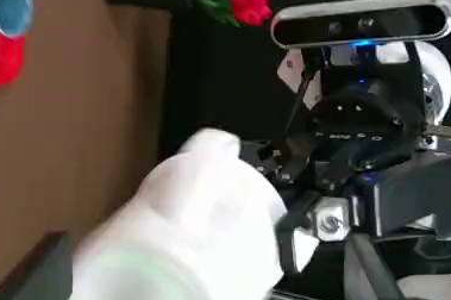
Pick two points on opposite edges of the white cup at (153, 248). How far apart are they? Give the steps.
Physical size: about 8.7 cm
Opposite edges: (80, 248), (276, 248)
Size in the image = 276 - 80 = 196 px
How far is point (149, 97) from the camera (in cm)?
130.0
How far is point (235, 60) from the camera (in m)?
1.354
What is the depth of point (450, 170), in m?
0.288
